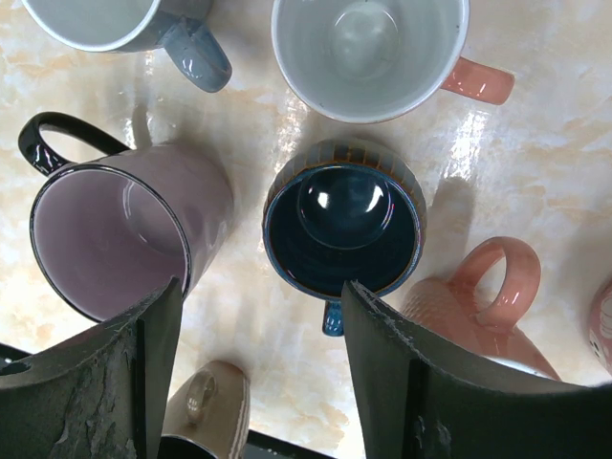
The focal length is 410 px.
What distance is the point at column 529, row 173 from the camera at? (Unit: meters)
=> 0.244 m
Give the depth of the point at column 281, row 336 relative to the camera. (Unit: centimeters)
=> 30.4 cm
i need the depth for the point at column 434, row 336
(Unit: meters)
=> 0.097 m
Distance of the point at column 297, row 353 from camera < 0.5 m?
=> yes
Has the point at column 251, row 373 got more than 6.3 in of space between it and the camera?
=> yes
